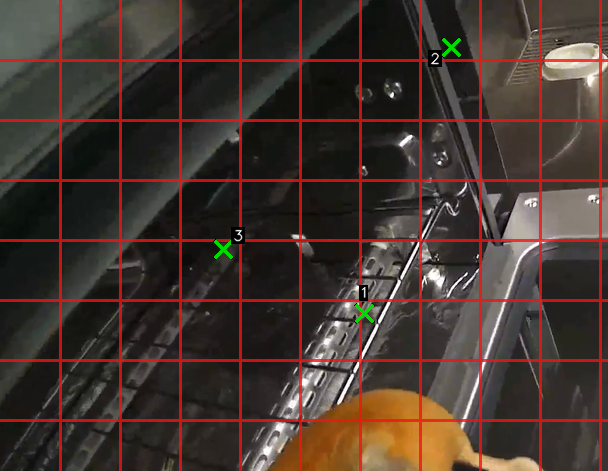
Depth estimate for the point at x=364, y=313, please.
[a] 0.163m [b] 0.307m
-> b
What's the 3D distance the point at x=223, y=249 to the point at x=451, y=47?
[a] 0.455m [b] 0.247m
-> b
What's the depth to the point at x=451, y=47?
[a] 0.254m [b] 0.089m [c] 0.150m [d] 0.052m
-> a
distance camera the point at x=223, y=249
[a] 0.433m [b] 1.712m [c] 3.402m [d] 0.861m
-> a
